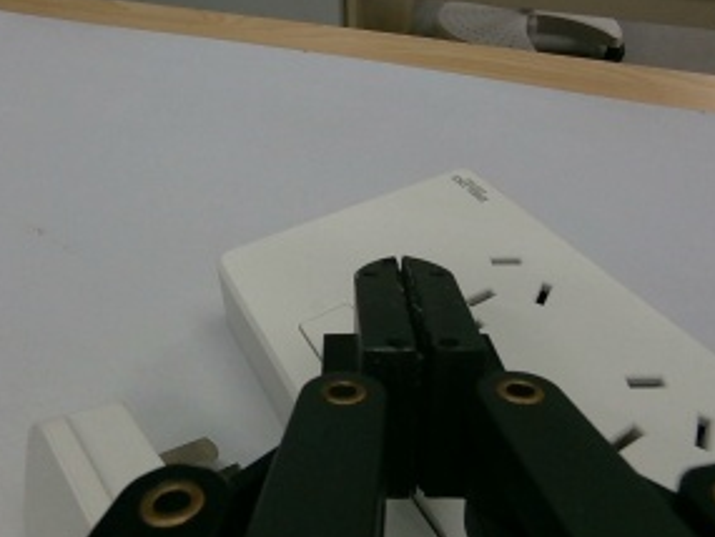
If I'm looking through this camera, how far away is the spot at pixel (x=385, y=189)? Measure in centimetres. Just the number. 20.8
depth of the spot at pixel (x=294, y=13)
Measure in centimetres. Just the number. 135.4
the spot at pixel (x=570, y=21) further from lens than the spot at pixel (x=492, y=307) yes
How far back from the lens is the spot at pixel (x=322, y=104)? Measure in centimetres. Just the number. 25.7
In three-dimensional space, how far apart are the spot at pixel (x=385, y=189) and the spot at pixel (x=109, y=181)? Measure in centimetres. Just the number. 10.8
